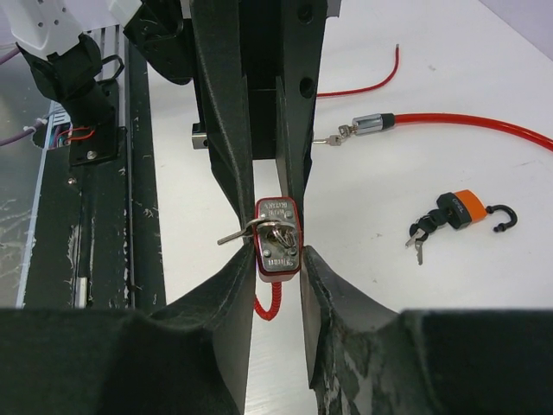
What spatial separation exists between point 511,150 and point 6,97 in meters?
0.844

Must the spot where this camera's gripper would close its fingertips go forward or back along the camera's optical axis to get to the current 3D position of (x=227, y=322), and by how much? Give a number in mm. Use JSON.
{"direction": "back", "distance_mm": 78}

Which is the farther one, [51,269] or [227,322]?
[51,269]

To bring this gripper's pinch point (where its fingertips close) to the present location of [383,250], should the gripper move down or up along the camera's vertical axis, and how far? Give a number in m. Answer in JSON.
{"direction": "down", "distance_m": 0.028}

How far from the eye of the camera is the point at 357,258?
402mm

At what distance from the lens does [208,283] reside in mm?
99

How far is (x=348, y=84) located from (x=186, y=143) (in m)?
0.291

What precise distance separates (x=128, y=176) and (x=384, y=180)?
1.201 ft

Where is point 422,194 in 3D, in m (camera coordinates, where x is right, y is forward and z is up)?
(0.189, 0.448, 0.023)

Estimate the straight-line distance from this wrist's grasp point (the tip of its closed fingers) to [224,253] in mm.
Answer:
276

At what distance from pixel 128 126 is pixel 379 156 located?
402 millimetres

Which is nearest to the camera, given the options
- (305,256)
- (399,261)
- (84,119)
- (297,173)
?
(305,256)

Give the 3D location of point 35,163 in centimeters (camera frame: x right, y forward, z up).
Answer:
(-37.2, 51.0, 7.3)

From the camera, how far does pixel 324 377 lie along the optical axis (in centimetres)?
6.6

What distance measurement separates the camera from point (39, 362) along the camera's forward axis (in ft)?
0.103

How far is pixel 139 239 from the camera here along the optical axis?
44.1 centimetres

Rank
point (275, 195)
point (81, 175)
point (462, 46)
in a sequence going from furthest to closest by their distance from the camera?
point (462, 46) → point (81, 175) → point (275, 195)

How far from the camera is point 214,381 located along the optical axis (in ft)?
0.202

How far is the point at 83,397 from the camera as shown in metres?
0.029

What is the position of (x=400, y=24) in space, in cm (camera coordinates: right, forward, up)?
(24.1, 66.9, 37.3)

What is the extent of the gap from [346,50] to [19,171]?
1.915 ft

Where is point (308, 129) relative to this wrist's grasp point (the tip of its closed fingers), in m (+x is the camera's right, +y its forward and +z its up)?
(0.015, 0.019, 0.059)

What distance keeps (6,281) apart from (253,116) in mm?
403

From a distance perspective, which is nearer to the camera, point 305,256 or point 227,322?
point 227,322

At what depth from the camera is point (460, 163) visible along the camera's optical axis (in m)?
0.472

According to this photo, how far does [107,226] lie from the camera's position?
44.4cm

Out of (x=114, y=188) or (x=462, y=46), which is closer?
(x=114, y=188)
